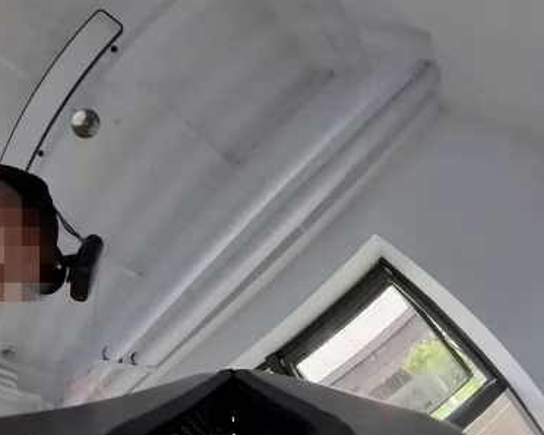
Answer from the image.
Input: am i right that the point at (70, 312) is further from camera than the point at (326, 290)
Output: Yes
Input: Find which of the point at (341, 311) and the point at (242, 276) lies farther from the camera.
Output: point at (341, 311)
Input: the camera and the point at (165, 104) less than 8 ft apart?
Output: Yes
